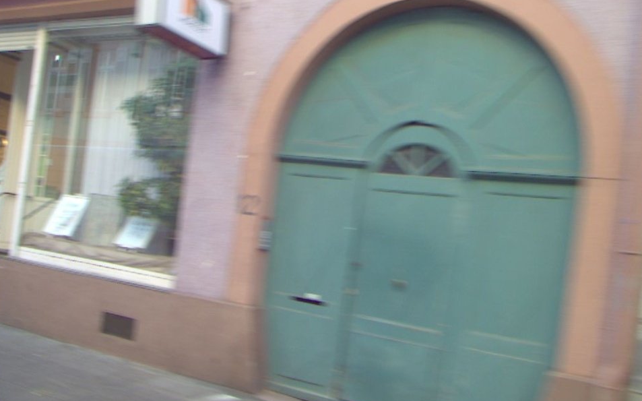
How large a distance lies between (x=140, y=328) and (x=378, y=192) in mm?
2637

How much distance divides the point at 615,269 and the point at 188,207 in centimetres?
362

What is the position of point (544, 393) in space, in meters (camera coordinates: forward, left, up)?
(4.80, -1.59, -1.34)

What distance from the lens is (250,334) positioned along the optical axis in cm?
570

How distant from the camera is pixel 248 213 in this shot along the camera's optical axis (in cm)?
585

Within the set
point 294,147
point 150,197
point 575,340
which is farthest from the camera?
point 150,197

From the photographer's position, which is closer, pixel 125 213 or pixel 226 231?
pixel 226 231

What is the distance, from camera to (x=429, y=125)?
546 cm

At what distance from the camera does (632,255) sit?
438 centimetres

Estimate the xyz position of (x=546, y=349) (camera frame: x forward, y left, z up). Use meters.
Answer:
(4.85, -1.61, -1.04)

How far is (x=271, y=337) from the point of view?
5.87 m

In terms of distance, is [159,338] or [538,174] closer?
[538,174]

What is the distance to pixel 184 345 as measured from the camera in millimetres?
6007

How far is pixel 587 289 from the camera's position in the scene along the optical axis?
15.1ft

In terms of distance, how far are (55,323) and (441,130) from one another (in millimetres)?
4430

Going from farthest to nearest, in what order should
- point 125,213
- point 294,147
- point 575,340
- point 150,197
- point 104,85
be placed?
1. point 104,85
2. point 150,197
3. point 125,213
4. point 294,147
5. point 575,340

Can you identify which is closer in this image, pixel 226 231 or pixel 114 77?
pixel 226 231

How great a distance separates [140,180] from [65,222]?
3.45 feet

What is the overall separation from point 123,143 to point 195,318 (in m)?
2.77

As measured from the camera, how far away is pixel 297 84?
232 inches

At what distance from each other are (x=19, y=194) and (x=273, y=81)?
4.87 m

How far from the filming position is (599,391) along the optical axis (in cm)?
443

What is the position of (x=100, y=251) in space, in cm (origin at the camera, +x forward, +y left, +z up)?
(716, 244, -54)
